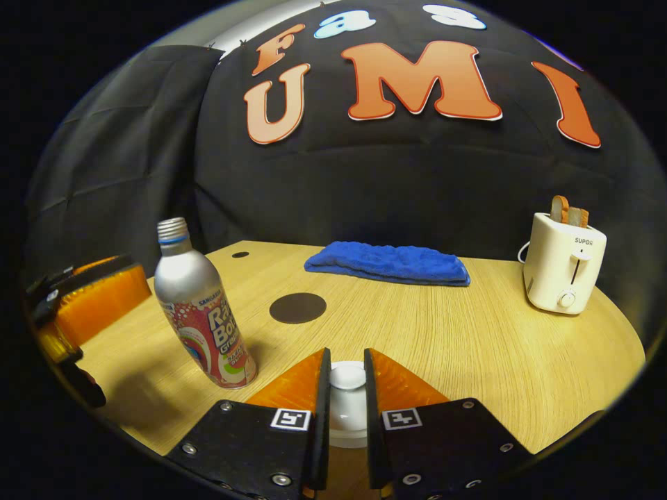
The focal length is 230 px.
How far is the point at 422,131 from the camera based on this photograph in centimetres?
39.6

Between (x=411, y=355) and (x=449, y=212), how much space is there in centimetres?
37.7

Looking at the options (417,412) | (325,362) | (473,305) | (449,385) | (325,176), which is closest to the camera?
(417,412)

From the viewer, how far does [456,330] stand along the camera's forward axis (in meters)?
0.246

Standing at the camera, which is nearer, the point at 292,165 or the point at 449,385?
the point at 449,385

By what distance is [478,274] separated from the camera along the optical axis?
0.393 metres

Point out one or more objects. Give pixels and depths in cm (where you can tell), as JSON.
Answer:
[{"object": "white toaster", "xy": [565, 271]}, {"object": "folded blue towel", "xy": [388, 263], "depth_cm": 43.5}, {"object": "dark round coaster", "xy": [298, 307], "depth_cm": 34.2}, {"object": "bottle", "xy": [203, 322], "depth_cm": 14.4}, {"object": "white teacup lid", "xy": [349, 421], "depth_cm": 7.8}]

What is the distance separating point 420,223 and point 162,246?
0.501 metres

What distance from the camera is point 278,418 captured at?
6.1cm

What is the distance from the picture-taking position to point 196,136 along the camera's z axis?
82.6 cm

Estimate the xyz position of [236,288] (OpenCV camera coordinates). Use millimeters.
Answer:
(-204, 90, 426)

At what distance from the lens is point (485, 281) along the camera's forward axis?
1.186 ft

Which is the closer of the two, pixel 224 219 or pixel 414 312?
pixel 414 312

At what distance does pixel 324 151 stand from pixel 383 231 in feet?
0.950

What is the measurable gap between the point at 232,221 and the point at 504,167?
94.3 centimetres

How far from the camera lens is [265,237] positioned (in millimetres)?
780

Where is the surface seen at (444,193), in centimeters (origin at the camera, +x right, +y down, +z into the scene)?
(24.6, -14.6, 43.7)

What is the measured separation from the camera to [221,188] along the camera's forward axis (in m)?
0.820
